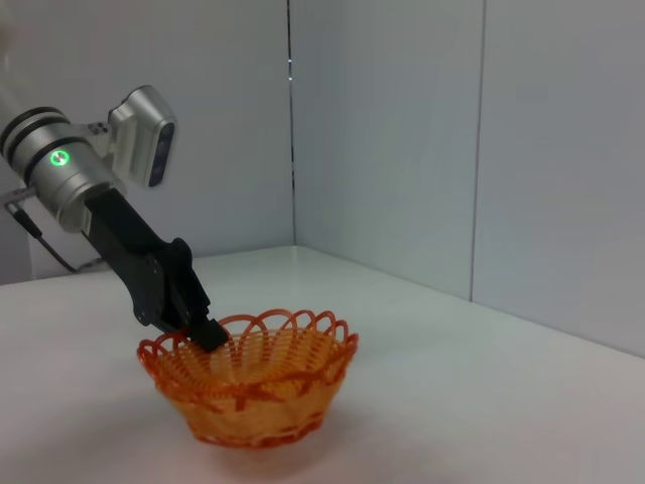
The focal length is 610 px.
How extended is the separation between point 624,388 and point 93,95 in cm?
74.8

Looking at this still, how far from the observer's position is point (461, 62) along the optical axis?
0.690 m

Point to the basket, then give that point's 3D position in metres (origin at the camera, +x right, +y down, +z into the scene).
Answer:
[251,388], at (-0.044, 0.083, 0.349)

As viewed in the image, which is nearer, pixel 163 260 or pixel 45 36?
pixel 163 260

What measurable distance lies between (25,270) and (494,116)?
0.661 meters

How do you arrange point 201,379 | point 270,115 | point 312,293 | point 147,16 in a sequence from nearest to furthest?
point 201,379
point 312,293
point 147,16
point 270,115

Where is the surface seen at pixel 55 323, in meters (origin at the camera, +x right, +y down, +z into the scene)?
(-0.291, 0.085, 0.657)

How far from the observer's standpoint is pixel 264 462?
385 millimetres

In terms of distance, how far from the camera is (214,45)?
0.948 metres

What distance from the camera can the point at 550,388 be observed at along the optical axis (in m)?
0.487

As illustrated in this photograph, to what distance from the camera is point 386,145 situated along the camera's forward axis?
0.824 meters

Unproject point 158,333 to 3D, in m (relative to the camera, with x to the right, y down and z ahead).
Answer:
(-0.172, 0.091, 0.619)

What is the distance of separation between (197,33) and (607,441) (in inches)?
31.07

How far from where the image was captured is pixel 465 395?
18.68 inches

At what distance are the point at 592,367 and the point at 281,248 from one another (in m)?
0.604

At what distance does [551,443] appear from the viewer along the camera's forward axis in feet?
1.327

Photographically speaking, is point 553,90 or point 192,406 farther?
point 553,90

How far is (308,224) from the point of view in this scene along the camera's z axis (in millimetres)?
1031
